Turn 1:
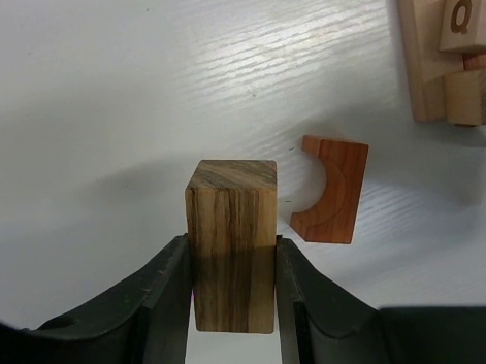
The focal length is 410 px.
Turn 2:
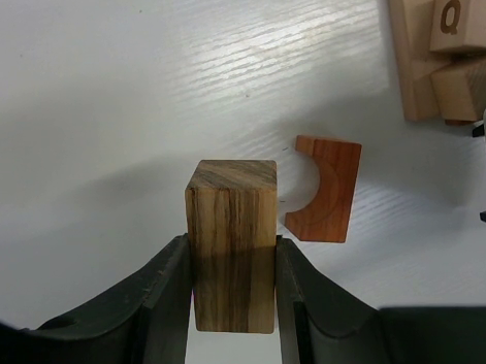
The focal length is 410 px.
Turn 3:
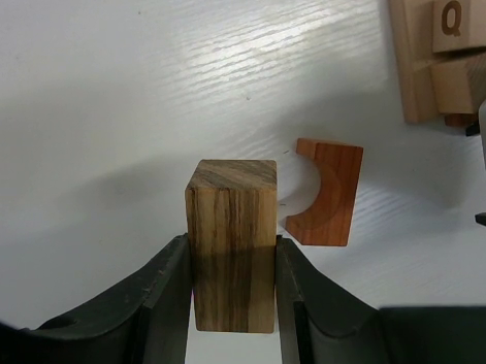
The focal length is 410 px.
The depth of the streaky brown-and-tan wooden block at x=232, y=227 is 132 mm.
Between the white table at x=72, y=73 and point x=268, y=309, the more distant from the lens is the white table at x=72, y=73.
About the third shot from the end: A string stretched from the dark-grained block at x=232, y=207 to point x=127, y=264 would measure 137 mm.
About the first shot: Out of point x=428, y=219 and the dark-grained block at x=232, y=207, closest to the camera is the dark-grained block at x=232, y=207.
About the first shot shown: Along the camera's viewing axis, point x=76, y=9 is 212 mm out.
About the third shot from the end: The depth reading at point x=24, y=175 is 222 mm.
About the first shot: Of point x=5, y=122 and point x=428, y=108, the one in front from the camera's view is point x=5, y=122.
